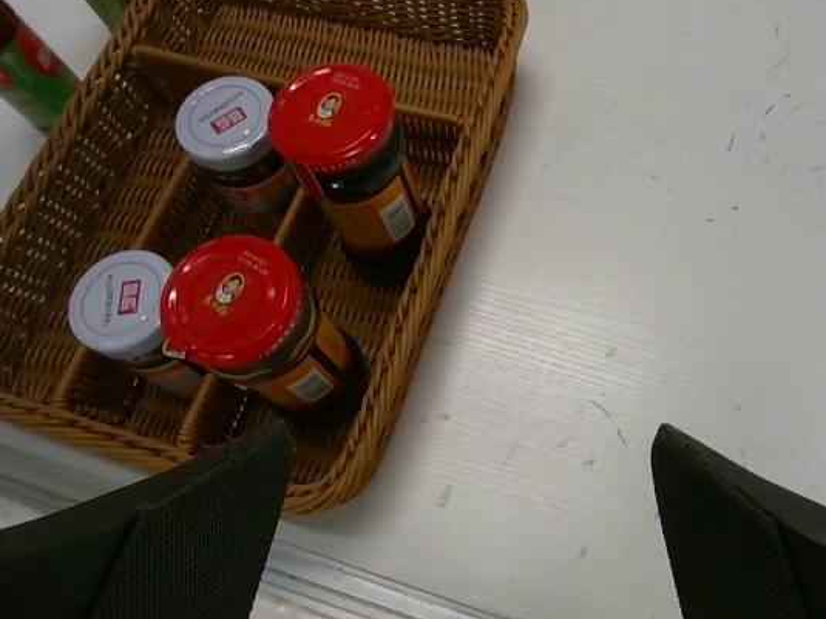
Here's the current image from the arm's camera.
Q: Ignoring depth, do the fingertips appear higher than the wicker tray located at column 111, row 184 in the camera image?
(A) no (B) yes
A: A
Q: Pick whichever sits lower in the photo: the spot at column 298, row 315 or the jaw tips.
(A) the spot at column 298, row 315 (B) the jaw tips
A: B
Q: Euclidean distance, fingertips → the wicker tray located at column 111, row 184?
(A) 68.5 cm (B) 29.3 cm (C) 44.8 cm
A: C
